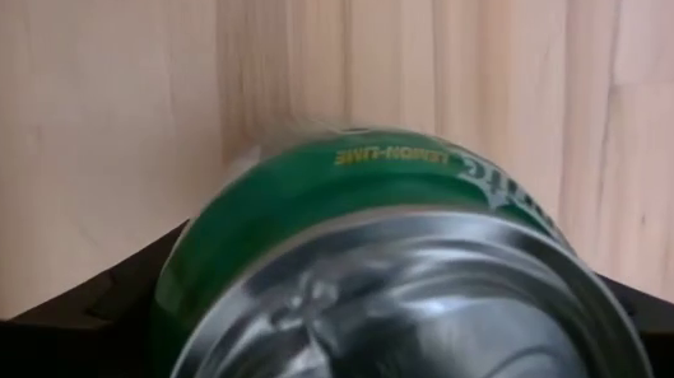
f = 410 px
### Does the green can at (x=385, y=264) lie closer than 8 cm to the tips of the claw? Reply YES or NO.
YES

